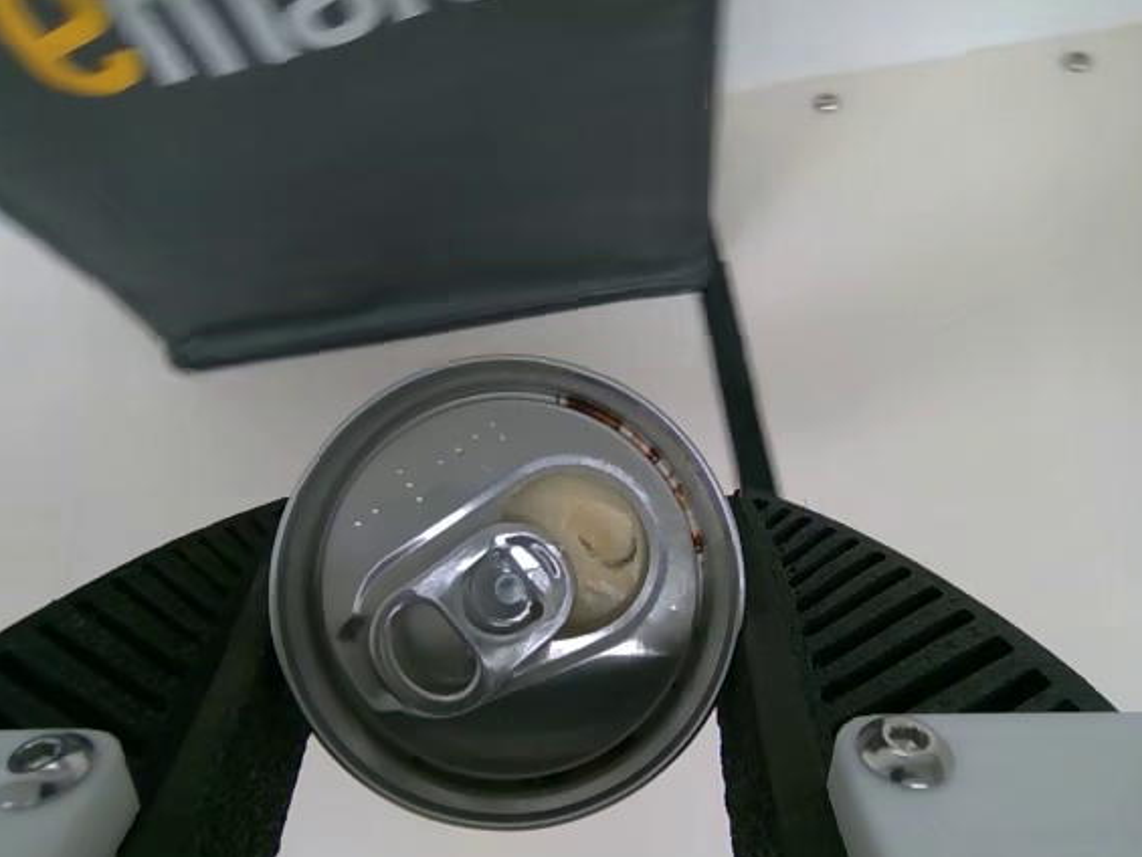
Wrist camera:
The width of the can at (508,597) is 5.4cm.
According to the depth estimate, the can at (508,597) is 9.0cm from the camera.
